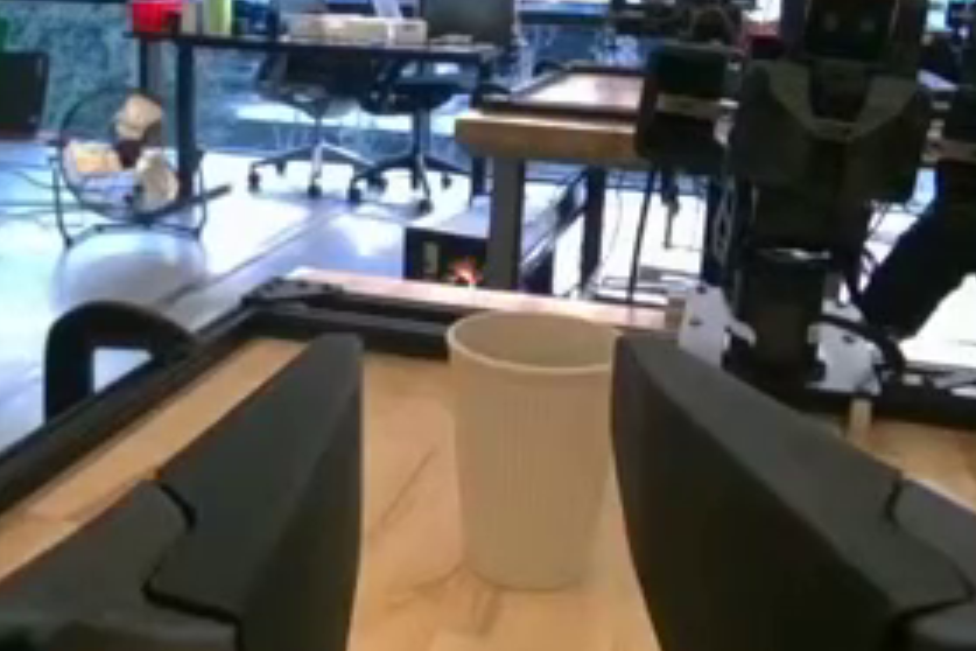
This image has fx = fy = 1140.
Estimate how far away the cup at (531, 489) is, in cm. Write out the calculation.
Real size ≈ 12.9 cm
Endpoints: (531, 313), (531, 589)
Apparent size = 589 − 313 = 276 px
Depth = focal length × real size ÷ apparent size = 1140 × 12.9 ÷ 276 = 53.3 cm
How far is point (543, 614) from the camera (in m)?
0.501
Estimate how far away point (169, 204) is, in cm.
487.5
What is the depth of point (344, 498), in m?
0.087
